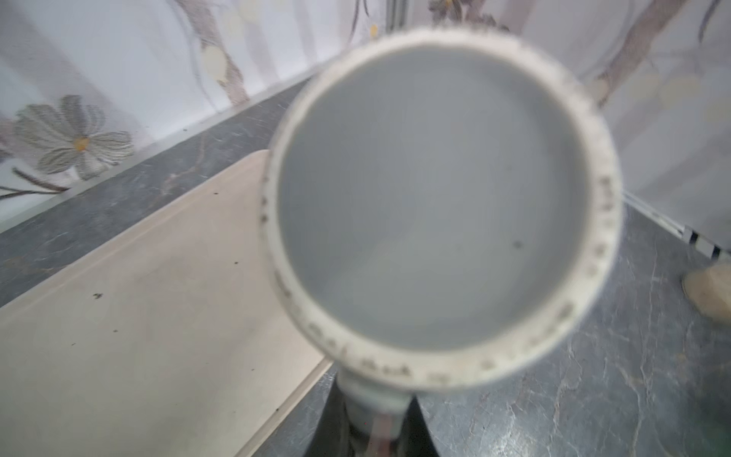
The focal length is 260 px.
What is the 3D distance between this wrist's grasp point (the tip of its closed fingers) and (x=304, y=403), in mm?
198

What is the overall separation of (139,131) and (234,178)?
175 mm

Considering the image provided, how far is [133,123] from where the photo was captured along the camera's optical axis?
371 mm

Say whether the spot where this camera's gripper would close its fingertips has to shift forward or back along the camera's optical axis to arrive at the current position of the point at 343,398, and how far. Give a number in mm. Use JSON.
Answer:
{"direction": "back", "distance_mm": 21}

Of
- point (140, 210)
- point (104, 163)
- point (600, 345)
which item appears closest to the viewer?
point (600, 345)

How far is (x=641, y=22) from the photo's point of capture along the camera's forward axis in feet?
1.101

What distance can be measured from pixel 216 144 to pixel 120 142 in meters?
0.134

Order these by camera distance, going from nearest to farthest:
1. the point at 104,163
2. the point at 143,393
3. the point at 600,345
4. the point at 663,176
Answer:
the point at 143,393, the point at 600,345, the point at 104,163, the point at 663,176

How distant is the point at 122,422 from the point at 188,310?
0.095 metres

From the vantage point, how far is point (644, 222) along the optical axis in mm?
369

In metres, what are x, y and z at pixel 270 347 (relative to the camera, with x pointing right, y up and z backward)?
(-0.107, -0.118, -0.263)

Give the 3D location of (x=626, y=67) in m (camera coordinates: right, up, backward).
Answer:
(0.366, 0.215, -0.370)

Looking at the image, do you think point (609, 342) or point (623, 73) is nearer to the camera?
point (609, 342)

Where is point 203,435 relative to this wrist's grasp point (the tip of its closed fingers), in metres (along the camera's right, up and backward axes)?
(-0.153, -0.125, -0.134)

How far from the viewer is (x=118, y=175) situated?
35.1cm

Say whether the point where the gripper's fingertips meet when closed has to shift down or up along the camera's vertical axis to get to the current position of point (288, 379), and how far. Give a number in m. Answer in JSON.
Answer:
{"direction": "down", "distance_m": 0.091}

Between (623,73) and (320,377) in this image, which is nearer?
(320,377)

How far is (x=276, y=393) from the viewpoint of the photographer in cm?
24.6

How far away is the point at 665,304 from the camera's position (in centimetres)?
31.4

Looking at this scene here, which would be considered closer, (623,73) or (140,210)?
(140,210)

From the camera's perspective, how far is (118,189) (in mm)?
341

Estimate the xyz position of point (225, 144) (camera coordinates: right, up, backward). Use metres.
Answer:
(-0.226, 0.115, -0.387)

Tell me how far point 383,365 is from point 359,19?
647 mm

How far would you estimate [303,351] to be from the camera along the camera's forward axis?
0.865ft

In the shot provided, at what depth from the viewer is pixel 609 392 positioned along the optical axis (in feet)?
0.873

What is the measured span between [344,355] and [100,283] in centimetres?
37.0

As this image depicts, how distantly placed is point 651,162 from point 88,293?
78.6cm
